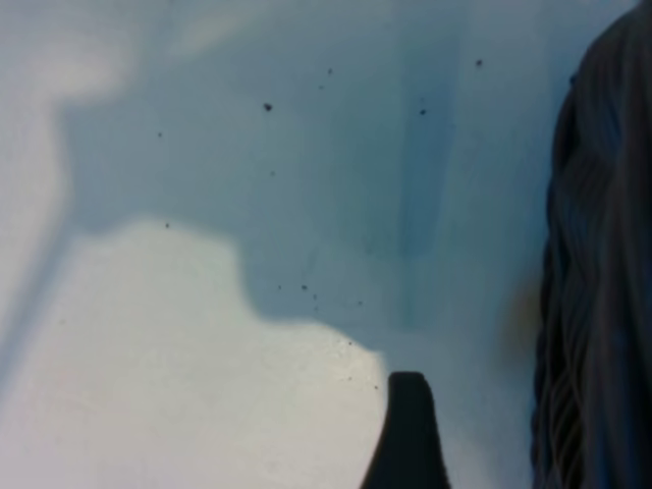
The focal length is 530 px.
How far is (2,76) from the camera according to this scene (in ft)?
0.44

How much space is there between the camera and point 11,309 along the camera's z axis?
0.15m
